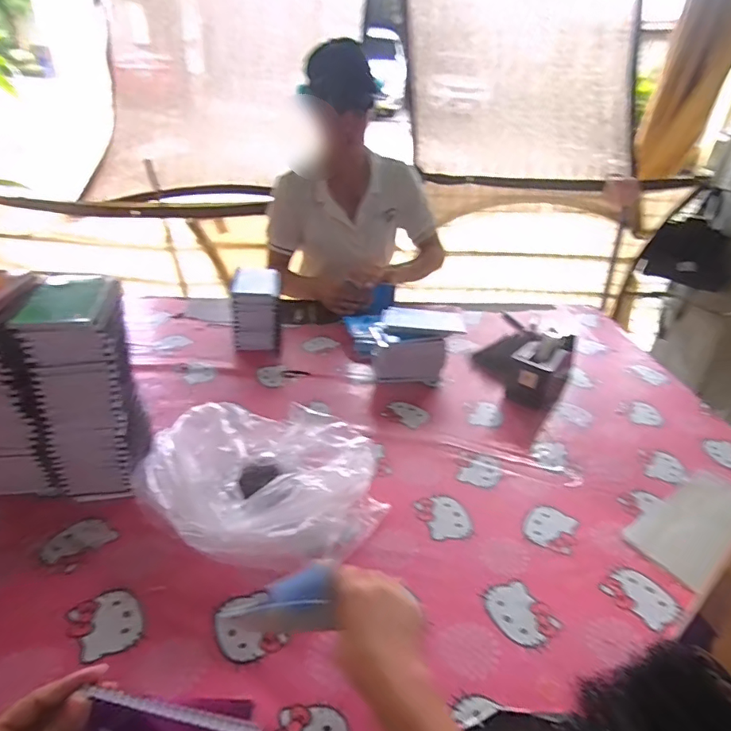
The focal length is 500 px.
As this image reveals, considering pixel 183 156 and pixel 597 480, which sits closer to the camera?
pixel 597 480

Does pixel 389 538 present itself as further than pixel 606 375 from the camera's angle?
No

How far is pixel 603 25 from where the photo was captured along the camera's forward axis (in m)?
1.756

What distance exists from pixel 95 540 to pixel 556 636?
1.906 feet

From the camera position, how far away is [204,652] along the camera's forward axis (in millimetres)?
535

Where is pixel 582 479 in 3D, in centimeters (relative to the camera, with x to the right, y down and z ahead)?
(34.8, 18.3, 80.1)

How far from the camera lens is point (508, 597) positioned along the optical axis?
24.32 inches

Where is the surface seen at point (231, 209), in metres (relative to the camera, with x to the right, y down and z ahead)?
(-0.463, -0.540, 1.730)

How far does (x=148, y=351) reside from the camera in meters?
1.075

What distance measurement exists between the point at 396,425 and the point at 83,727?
61.8 cm

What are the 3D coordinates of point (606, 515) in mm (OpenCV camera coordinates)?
(357, 222, 742)

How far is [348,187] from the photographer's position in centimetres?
137.5

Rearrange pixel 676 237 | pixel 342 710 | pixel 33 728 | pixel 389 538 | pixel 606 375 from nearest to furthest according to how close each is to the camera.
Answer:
pixel 33 728 → pixel 342 710 → pixel 389 538 → pixel 606 375 → pixel 676 237

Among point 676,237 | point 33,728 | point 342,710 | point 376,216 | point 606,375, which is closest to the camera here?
point 33,728

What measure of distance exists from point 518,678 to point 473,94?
70.37 inches

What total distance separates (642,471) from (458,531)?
35.3 cm

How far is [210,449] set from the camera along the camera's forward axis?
68.3 centimetres

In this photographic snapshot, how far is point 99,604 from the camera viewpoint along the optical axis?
575 millimetres

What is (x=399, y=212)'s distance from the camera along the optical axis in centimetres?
139.9

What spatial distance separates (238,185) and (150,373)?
1.008 m

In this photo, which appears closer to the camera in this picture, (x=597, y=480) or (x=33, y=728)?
(x=33, y=728)

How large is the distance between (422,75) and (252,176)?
732mm

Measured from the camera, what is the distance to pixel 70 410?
615mm
